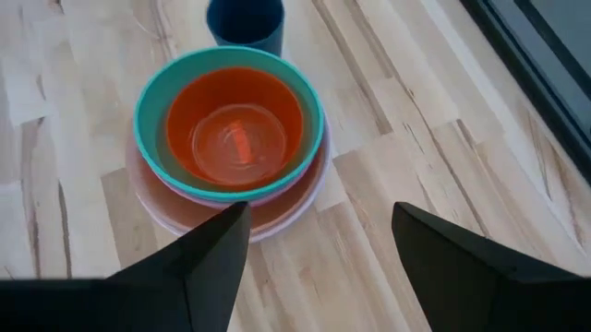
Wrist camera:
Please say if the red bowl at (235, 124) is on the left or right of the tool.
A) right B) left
B
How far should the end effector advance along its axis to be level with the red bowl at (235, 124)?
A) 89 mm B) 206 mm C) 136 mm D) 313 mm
B
